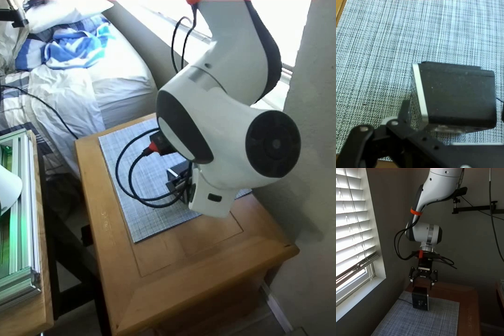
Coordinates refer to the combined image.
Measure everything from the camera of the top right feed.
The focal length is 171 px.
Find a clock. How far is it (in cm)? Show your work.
Location: (458, 95)
Edge pixels: (417, 98), (495, 96)
Size in the image = √((495 - 417)² + (98 - 96)²) = 78 px
Actual size ≈ 7.6 cm
Distance = focal length × actual size / size in the image = 171 × 7.6 / 78 = 16.7 cm
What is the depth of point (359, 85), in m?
0.250
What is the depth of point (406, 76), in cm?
26.2
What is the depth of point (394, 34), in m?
0.285
